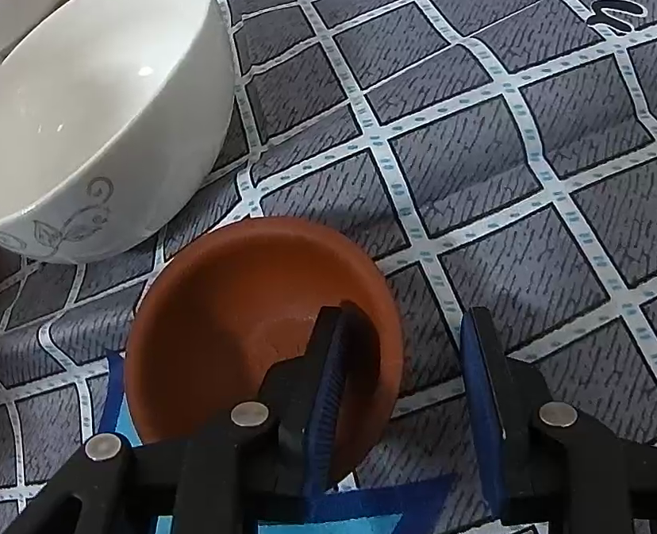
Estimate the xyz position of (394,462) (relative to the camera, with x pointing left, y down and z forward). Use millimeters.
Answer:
(-15, 49, 114)

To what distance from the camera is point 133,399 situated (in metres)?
0.114

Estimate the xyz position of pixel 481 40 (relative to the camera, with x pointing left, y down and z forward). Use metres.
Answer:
(-0.049, -0.075, 0.144)

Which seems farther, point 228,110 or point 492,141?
point 228,110

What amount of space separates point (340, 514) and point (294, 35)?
17.9cm

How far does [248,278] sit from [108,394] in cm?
7.3

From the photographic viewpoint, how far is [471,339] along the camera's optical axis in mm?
101

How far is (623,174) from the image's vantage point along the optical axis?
0.124 meters

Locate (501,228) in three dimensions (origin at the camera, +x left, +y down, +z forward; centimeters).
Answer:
(-4.8, -1.0, 13.0)

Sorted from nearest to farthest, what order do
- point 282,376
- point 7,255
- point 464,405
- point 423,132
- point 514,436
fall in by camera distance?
1. point 514,436
2. point 282,376
3. point 464,405
4. point 423,132
5. point 7,255

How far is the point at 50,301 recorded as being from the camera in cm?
17.5

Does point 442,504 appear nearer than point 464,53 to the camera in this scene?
Yes

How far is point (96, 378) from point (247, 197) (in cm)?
8.4

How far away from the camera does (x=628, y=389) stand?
0.101 meters

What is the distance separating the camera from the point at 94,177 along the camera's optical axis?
0.381 feet

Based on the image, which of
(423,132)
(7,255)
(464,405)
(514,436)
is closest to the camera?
(514,436)

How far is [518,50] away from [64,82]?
0.609ft

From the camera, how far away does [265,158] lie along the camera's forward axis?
157 mm

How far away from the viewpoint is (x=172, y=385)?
0.122 meters

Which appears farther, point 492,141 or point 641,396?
point 492,141

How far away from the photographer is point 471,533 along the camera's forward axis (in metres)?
0.101

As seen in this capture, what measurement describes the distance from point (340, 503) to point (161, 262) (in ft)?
0.315

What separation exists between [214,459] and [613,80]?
151mm
